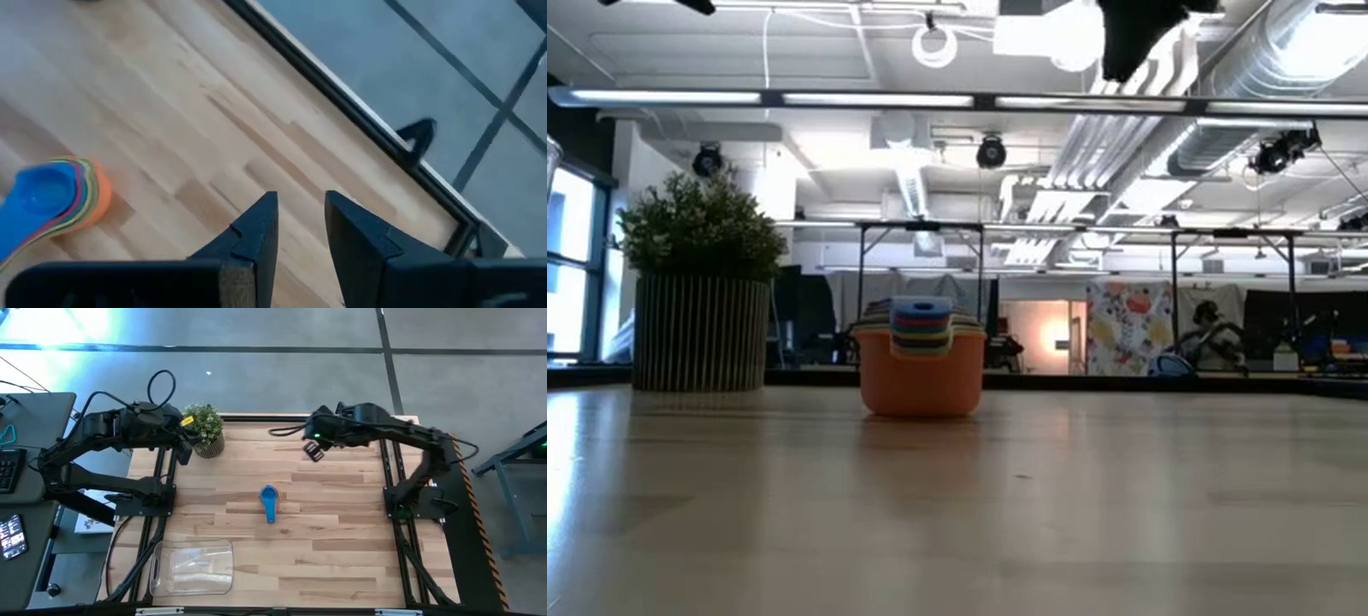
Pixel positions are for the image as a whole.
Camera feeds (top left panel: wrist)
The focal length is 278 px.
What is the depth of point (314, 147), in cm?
43.9
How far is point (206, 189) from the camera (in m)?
0.390
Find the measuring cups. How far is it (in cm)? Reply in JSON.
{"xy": [59, 198], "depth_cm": 29.0}
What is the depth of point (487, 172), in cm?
154.7
